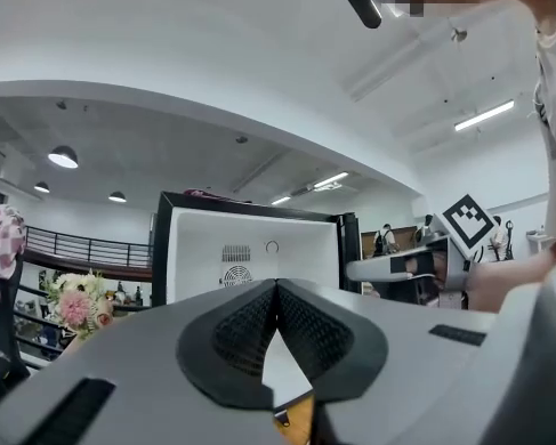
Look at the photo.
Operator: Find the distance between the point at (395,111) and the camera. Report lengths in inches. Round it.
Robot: 95
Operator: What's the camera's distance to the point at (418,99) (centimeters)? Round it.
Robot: 205
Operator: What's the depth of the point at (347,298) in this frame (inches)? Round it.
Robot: 3
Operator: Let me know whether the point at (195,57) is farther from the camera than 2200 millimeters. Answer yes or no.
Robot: No.
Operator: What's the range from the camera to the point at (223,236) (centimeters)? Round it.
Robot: 48
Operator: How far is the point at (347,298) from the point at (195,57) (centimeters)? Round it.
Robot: 190
